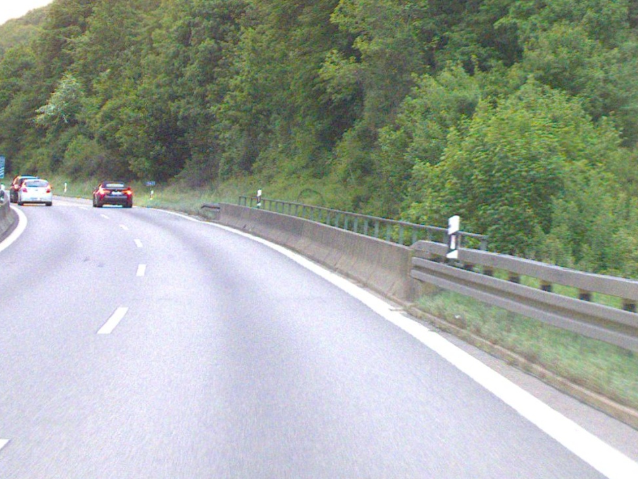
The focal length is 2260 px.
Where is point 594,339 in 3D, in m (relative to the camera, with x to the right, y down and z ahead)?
(2.58, 0.93, 21.17)

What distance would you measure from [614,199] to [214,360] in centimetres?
4367

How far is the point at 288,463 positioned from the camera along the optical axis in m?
13.8

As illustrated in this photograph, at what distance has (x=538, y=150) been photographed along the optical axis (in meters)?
66.5

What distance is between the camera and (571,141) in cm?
6699

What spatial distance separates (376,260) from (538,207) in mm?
22307

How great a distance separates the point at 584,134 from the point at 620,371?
50.6 m

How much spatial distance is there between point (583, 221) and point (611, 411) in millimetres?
47422

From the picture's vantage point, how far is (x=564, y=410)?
1748 centimetres

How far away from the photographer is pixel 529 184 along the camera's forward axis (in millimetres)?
66145

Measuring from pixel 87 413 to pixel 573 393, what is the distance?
14.0ft

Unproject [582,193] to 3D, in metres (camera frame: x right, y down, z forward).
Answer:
(7.78, -1.35, 66.54)

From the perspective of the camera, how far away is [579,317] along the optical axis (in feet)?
69.1

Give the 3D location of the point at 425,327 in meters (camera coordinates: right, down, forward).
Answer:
(1.32, 1.07, 27.88)

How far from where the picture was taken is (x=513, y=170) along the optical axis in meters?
66.1

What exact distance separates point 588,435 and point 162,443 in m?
3.03

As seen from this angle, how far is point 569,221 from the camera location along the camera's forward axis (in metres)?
67.1

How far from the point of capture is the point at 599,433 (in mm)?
15765
